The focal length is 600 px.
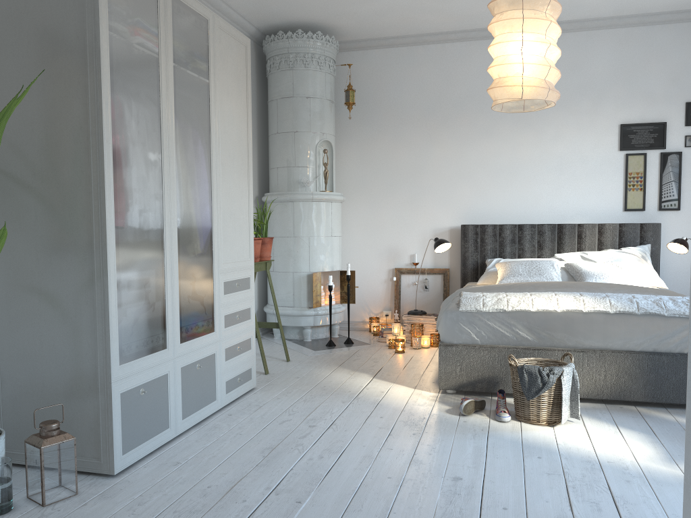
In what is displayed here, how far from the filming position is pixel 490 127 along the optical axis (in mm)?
5559

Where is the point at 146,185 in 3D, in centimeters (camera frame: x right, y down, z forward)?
(-111, -47, 334)

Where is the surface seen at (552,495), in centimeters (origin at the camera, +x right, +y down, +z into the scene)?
(78, 86, 227)

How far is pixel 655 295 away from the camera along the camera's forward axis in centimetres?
360

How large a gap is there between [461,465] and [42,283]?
6.30ft

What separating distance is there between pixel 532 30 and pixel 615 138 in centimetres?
303

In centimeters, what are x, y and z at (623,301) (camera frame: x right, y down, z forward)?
(159, 18, 342)

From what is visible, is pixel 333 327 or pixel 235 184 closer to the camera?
pixel 235 184

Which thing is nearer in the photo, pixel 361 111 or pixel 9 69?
pixel 9 69

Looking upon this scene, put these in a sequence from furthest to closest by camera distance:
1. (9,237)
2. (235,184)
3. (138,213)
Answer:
(235,184)
(138,213)
(9,237)

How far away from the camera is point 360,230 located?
5946mm

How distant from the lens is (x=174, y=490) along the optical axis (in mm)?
2330

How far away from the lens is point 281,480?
94.9 inches

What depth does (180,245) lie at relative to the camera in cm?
343

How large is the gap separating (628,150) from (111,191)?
4.52m

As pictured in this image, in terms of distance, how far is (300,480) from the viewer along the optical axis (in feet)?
7.91

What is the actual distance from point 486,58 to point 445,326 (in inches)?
121

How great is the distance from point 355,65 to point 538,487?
15.0 feet

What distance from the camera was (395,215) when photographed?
5.84 metres

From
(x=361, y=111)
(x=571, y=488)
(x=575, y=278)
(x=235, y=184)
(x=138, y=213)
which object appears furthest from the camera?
(x=361, y=111)

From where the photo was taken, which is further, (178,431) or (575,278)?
(575,278)

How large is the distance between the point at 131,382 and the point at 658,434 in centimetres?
249

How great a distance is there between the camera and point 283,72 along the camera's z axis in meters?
5.30
